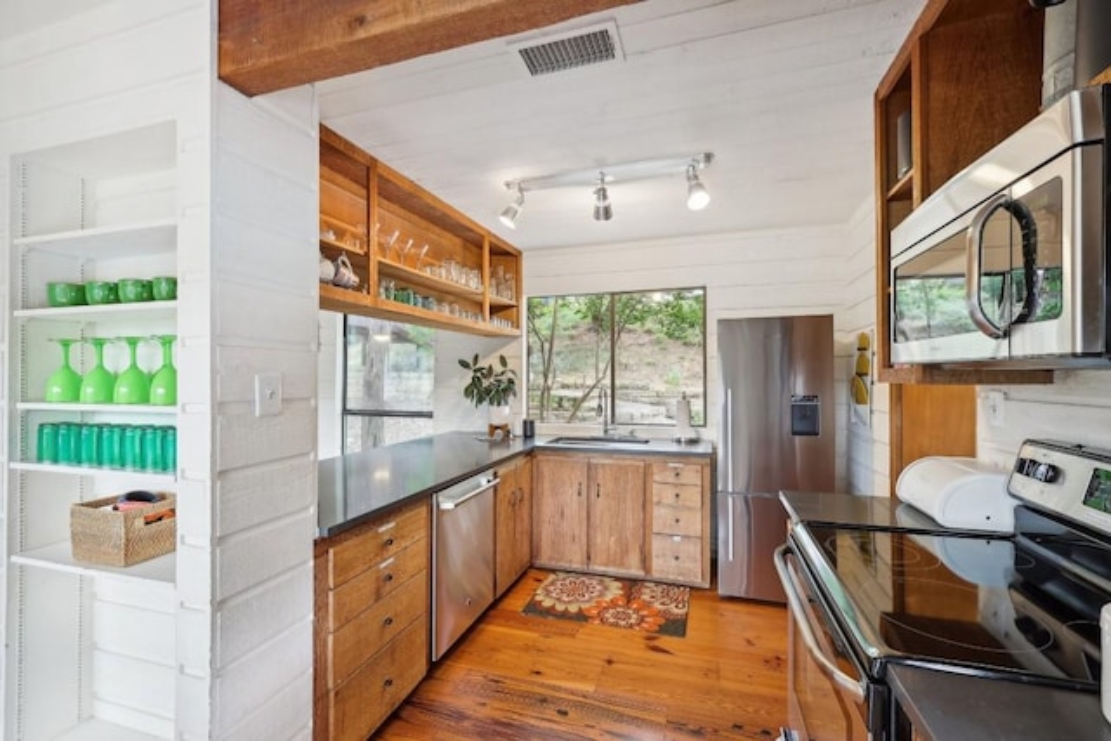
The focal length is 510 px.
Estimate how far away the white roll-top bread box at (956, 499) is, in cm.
144.5
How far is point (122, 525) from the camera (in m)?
1.470
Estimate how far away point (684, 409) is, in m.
3.580
